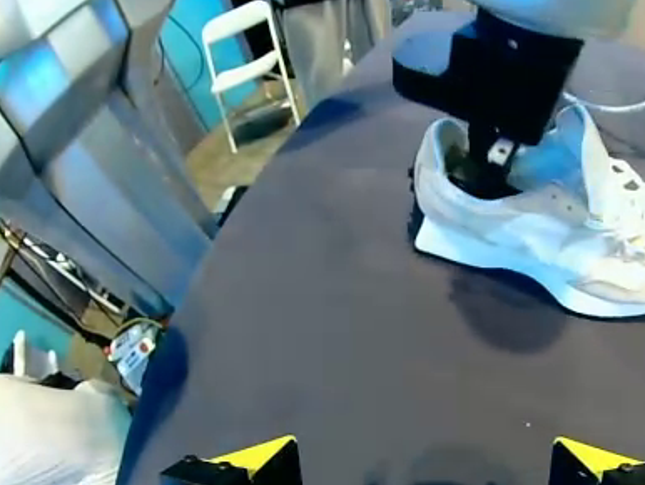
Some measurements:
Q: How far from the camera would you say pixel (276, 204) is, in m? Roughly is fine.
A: 0.45 m
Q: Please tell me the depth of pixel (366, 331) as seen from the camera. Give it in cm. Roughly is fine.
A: 30 cm
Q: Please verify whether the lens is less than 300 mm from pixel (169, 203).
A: no
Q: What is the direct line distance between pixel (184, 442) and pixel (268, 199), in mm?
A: 305 mm
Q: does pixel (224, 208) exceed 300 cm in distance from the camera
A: no
